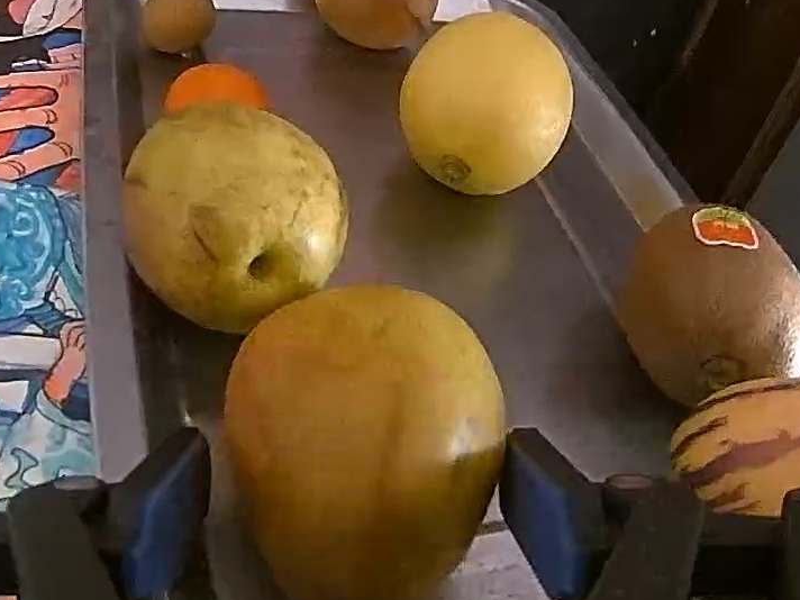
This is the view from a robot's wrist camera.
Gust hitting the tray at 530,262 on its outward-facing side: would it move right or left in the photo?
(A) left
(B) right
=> (A) left
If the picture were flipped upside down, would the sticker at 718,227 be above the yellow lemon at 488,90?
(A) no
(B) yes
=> (B) yes
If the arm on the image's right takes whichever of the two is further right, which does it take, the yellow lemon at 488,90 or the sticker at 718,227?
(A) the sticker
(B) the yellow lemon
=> (A) the sticker
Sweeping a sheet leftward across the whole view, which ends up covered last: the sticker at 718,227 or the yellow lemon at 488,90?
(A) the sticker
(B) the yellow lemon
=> (B) the yellow lemon
